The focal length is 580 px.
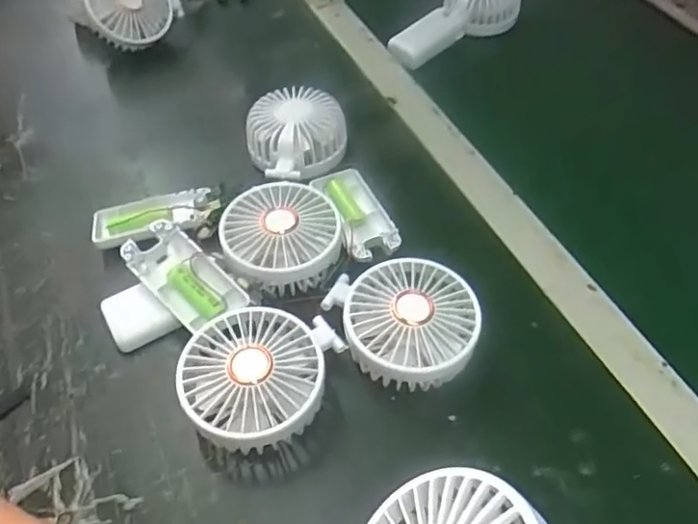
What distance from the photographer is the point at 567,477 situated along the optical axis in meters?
0.35

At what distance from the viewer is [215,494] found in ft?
1.11

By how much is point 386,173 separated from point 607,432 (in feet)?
0.92

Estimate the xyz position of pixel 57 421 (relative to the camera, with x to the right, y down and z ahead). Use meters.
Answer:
(-0.186, 0.102, 0.369)

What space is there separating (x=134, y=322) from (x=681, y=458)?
36.5 cm

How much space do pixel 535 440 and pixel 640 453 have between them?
0.06m

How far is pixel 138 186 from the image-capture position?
0.51 m

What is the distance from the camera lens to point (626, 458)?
1.158 feet

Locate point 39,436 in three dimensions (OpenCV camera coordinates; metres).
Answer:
(-0.194, 0.110, 0.362)

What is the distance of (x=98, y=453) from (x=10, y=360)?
100mm

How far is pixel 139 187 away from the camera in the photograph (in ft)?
1.67

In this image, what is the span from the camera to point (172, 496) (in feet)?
1.12

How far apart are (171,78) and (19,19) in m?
0.24

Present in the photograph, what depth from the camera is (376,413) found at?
376 millimetres

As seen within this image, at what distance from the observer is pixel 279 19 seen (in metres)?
0.69

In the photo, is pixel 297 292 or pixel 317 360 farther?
pixel 297 292

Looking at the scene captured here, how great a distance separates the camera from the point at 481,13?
0.67m

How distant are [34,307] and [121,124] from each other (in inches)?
11.36

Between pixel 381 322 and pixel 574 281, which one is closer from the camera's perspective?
pixel 381 322

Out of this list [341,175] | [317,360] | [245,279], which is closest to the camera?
[317,360]

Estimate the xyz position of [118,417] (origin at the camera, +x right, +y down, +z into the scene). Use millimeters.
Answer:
(-148, 100, 373)

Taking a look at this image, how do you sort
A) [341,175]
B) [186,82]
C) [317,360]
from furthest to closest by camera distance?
1. [186,82]
2. [341,175]
3. [317,360]
